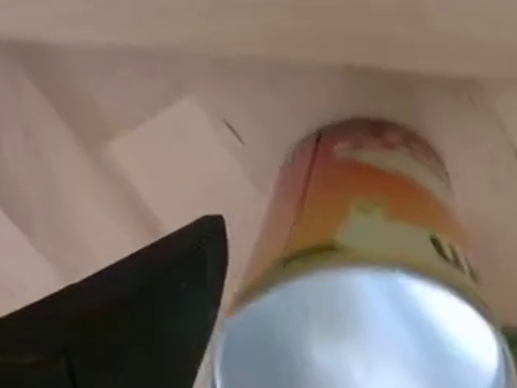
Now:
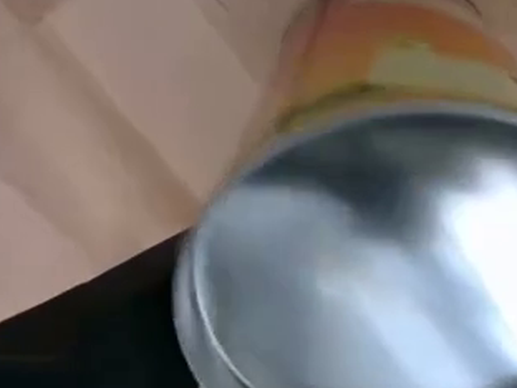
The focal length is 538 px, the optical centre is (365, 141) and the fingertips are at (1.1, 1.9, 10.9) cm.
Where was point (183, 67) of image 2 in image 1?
[206, 184]
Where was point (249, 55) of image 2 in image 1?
[256, 174]
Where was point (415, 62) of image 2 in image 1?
[370, 226]
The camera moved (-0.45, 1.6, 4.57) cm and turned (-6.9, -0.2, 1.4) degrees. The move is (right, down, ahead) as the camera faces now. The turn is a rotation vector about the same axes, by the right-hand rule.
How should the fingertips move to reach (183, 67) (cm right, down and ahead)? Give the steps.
In image 1: (206, 184)
Lens distortion: small
With the camera's turn undone = (206, 184) rotated by (6.9, 0.2, -1.4) degrees = (209, 123)
Shift in y = 123 − 67 = 56 px
Pixels from centre = 123 − 141 = -18 px
Depth = (focal length × move down − pixels from centre × move ahead) ÷ shift = (538 × 1.6 − (-18) × 4.57) ÷ 56 = (860.8 − (-82.26)) ÷ 56 = 943.06 ÷ 56 = 16.8 cm
Right of the camera = (x − centre x) × depth ÷ focal length = (183 − 365) × 16.8 ÷ 538 = -5.7 cm
Down from the camera = (y − centre y) × depth ÷ focal length = (67 − 141) × 16.8 ÷ 538 = -2.3 cm
Offset = (right, down, depth) − fingertips = (-5.7, -2.3, 16.8) − (1.1, 1.9, 10.9) = (-6.8, -4.2, 5.9) cm
Is that point where the fingertips would close? no
